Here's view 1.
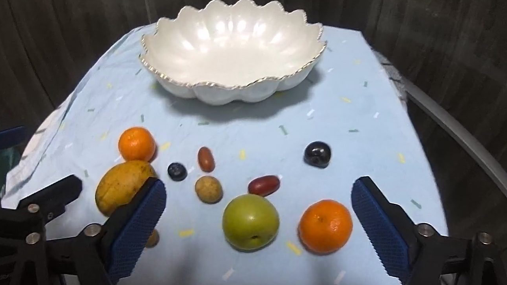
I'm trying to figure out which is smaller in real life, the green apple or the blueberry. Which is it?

the blueberry

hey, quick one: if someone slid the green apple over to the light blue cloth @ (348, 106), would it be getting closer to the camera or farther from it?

farther

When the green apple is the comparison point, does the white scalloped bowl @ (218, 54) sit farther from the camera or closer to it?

farther

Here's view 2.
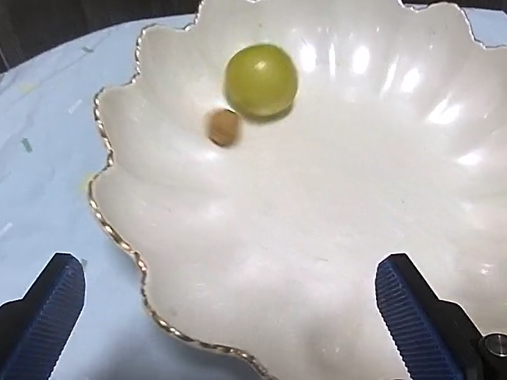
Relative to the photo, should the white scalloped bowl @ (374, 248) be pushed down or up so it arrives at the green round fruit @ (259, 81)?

up

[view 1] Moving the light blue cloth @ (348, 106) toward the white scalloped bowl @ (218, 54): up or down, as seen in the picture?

up

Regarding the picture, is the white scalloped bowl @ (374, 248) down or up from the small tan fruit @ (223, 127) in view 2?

down

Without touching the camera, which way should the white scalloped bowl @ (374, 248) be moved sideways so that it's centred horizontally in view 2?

left

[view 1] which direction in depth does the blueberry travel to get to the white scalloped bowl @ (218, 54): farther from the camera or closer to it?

farther

